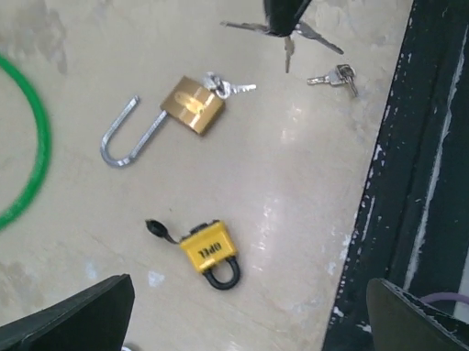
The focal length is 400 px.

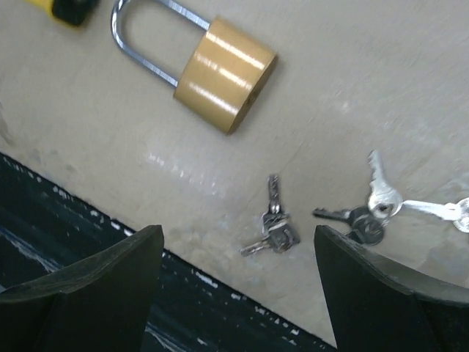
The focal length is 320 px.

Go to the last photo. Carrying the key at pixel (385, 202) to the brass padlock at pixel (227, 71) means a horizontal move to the left in the frame.
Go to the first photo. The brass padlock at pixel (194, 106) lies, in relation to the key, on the left side of it in the image.
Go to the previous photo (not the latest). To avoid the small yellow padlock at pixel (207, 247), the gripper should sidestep right.
